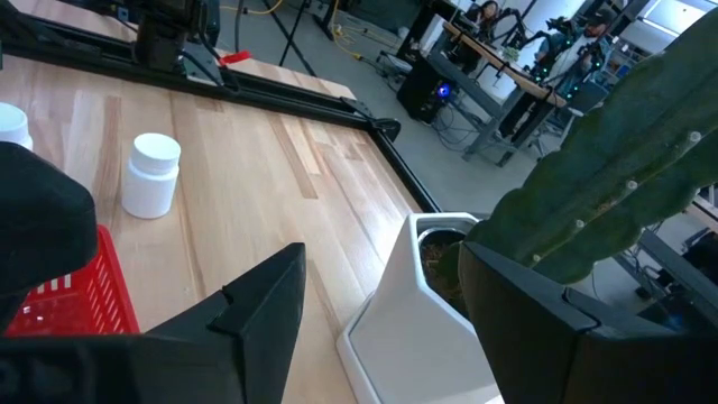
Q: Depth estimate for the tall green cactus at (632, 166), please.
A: Approximately 18.3cm
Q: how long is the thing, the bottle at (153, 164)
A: Approximately 7.8cm
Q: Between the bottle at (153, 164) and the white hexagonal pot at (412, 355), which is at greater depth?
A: The bottle
